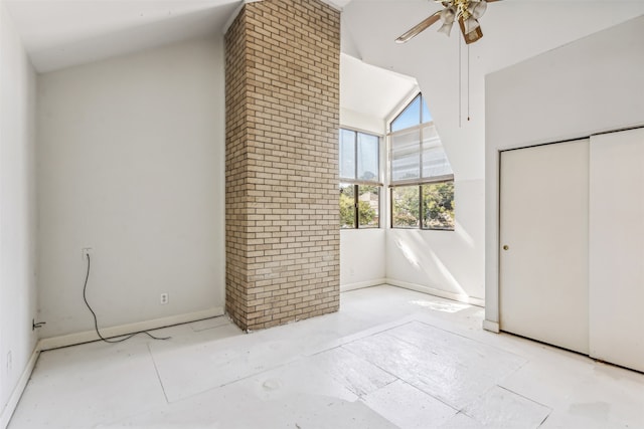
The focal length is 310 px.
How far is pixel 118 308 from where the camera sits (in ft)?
11.1

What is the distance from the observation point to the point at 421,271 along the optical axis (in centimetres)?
533

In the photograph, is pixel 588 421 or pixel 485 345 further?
pixel 485 345

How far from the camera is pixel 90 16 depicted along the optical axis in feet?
8.14

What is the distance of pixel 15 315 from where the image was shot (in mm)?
2260

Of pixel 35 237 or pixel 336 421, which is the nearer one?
pixel 336 421

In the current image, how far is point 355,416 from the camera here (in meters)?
2.03

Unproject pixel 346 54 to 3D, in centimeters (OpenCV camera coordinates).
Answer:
(35, -227, 440)

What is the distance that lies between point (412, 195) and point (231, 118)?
11.0 feet

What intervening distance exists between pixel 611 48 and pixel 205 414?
4.33 meters

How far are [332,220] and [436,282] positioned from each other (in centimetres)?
223

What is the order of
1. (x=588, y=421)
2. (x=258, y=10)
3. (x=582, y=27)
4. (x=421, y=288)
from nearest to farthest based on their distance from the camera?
1. (x=588, y=421)
2. (x=582, y=27)
3. (x=258, y=10)
4. (x=421, y=288)

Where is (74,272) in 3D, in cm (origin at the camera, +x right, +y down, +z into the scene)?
(-252, 60, 317)

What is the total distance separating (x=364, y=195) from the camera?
5.75m

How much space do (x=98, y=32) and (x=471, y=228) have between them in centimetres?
497

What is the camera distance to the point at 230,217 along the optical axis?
3873 millimetres

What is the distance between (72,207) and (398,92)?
4908mm

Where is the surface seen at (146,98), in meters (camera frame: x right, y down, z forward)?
(-2.01, -1.32, 3.55)

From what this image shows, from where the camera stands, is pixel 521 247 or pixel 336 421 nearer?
pixel 336 421

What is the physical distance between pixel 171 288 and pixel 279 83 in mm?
2750

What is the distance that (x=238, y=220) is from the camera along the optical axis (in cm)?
364

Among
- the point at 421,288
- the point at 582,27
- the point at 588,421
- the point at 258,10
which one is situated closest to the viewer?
the point at 588,421

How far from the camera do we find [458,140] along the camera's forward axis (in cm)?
445
